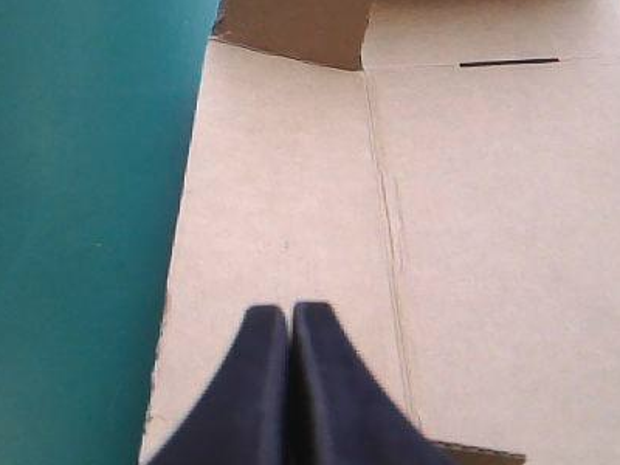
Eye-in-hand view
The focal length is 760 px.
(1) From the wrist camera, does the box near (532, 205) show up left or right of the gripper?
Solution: right
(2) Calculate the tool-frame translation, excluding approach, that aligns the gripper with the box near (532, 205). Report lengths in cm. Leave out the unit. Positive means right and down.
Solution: [12.3, 8.4]
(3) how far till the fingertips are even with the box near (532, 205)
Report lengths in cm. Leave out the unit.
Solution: 24.4
